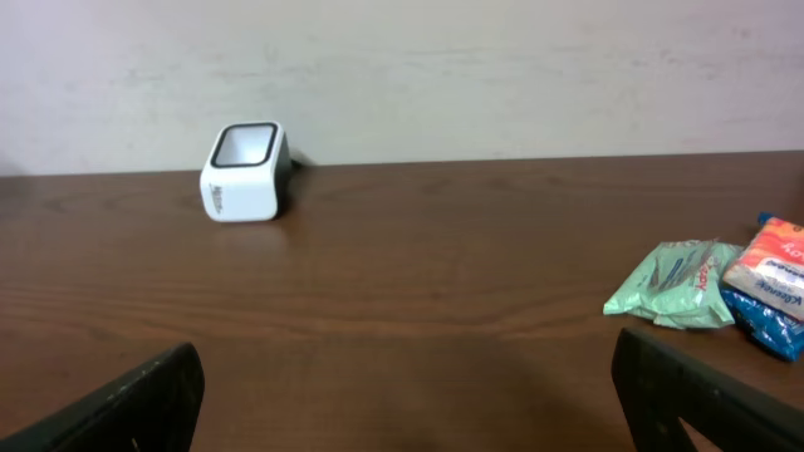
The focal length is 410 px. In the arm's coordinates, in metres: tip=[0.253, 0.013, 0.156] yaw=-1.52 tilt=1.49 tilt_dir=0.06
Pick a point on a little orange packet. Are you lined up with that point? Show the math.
Little orange packet: pixel (766, 271)
Where the gripper would land if lowered vertically: below the picture
Offset right in the picture ≈ 0.254 m
Offset up in the picture ≈ 0.169 m
Picture right, in the arm's axes = (cos(yaw), sin(yaw)) = (cos(-1.52), sin(-1.52)) = (0.051, -0.999)
Picture up, in the arm's axes = (-sin(yaw), cos(yaw)) = (0.999, 0.051)
Move = offset right * picture right + offset up * picture up = 0.254 * (0.051, -0.999) + 0.169 * (0.999, 0.051) = (0.182, -0.245) m
Target = tip + move = (0.253, 0.013) + (0.182, -0.245) = (0.435, -0.232) m
Length of the move = sqrt(0.182^2 + (-0.245)^2) = 0.305 m
Lined up (within 0.02 m)? 0.305 >= 0.02, so no
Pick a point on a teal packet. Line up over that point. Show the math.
Teal packet: pixel (668, 294)
Where the gripper would land if lowered vertically: below the picture
Offset right in the picture ≈ 0.196 m
Offset up in the picture ≈ 0.178 m
Picture right, in the arm's axes = (cos(yaw), sin(yaw)) = (cos(-1.52), sin(-1.52)) = (0.051, -0.999)
Picture up, in the arm's axes = (-sin(yaw), cos(yaw)) = (0.999, 0.051)
Move = offset right * picture right + offset up * picture up = 0.196 * (0.051, -0.999) + 0.178 * (0.999, 0.051) = (0.188, -0.187) m
Target = tip + move = (0.253, 0.013) + (0.188, -0.187) = (0.441, -0.174) m
Length of the move = sqrt(0.188^2 + (-0.187)^2) = 0.265 m
Lined up before moving (within 0.02 m)? 0.265 >= 0.02, so no
